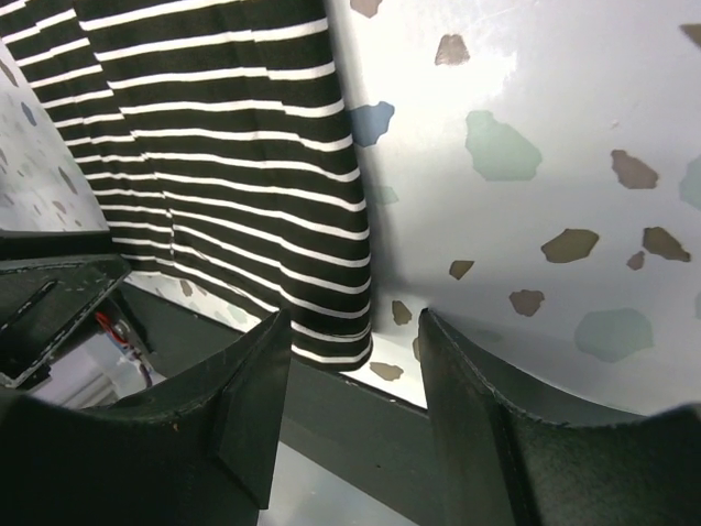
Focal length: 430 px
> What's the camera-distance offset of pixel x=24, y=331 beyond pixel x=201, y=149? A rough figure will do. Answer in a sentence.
Seen from the camera, pixel x=24, y=331 lies further off than pixel x=201, y=149 by about 7 centimetres.
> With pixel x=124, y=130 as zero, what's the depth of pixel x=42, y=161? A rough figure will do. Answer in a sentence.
The front-to-back separation from pixel x=124, y=130 back to pixel x=42, y=161 is 11 centimetres.
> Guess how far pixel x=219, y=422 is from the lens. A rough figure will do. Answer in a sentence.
The depth of pixel x=219, y=422 is 7 centimetres.
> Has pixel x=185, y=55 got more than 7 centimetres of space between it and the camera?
yes
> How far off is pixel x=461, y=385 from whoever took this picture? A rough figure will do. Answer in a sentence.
From where the picture was taken, pixel x=461, y=385 is about 9 centimetres away.
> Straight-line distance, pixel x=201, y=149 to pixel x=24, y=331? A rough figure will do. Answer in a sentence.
As the crow flies, pixel x=201, y=149 to pixel x=24, y=331 is 16 centimetres.
